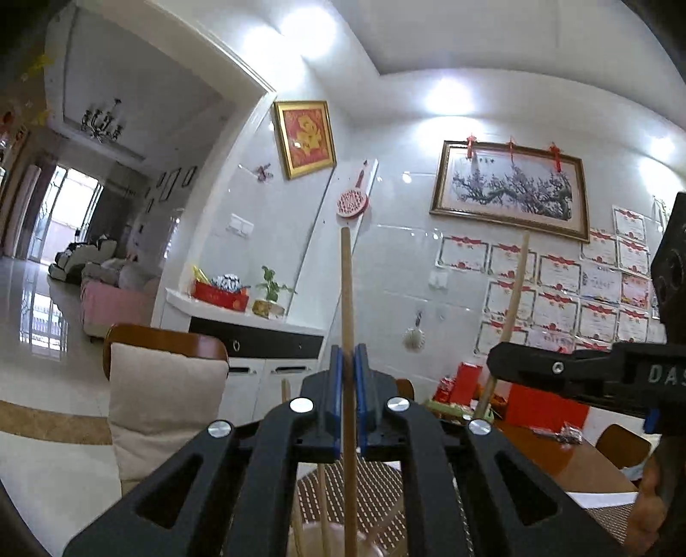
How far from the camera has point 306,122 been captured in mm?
1500

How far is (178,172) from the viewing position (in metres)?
3.064

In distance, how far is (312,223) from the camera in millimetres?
1797

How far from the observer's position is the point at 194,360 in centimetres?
68.8

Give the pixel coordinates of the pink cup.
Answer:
(332, 541)

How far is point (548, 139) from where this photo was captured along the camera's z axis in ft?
3.854

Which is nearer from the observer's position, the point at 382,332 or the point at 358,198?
the point at 382,332

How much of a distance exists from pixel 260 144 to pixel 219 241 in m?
0.591

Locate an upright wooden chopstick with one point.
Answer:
(346, 291)

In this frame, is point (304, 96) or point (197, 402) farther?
point (304, 96)

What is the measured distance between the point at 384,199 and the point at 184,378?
148.8cm

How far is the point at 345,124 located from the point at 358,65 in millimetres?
539

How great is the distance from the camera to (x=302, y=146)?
1529 mm

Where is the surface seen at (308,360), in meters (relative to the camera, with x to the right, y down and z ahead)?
(-0.214, 0.427, 1.472)

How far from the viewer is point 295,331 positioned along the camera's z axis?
4.414 ft

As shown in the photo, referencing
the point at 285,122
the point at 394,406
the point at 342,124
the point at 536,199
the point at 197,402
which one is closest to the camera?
the point at 394,406

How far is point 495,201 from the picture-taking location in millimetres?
1272

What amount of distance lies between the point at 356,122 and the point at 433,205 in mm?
1128

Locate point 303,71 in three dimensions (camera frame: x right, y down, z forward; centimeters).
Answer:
(-28.4, -147.4, 135.0)
